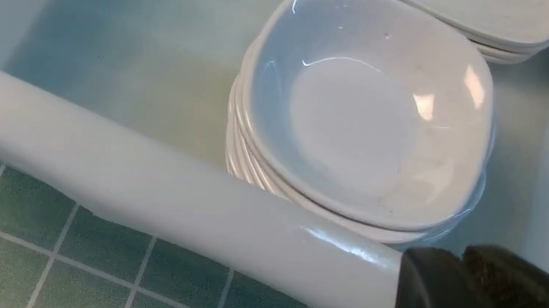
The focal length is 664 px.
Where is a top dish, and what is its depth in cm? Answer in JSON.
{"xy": [362, 106], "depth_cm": 36.1}
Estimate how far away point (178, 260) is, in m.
0.374
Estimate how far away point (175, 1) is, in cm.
44.5
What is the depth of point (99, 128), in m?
0.246
